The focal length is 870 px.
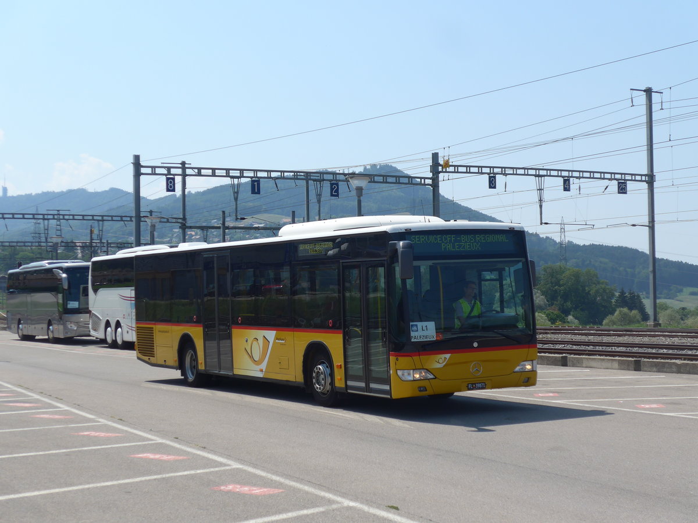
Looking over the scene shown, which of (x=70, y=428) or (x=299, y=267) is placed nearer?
(x=70, y=428)

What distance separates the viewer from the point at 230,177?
4088cm

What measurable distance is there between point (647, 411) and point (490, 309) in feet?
8.72

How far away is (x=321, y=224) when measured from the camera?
14.2 m

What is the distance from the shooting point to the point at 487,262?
41.4 ft

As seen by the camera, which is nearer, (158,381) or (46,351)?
(158,381)

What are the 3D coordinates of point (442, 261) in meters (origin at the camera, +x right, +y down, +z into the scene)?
(1.32, 0.00, 12.27)

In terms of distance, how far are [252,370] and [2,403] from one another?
4329 millimetres

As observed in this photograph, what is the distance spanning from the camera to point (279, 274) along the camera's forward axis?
1473 cm

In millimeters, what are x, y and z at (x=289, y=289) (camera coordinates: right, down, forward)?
(-993, 460, 14438)

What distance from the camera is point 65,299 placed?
37125 mm

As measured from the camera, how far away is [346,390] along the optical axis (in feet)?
42.5

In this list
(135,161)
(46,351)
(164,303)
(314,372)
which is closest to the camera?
(314,372)

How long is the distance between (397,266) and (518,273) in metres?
2.02

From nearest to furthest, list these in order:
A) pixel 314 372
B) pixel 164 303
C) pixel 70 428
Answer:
pixel 70 428, pixel 314 372, pixel 164 303

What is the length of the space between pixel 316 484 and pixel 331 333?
567 centimetres

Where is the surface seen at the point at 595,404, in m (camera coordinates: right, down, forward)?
(3.82, 2.21, 13.42)

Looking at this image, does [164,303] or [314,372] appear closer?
[314,372]

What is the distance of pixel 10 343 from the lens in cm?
3878

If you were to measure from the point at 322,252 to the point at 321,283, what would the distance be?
49 cm

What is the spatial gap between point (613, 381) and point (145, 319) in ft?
33.4

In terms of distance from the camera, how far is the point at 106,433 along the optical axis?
36.5ft

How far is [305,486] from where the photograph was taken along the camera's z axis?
7.57 m
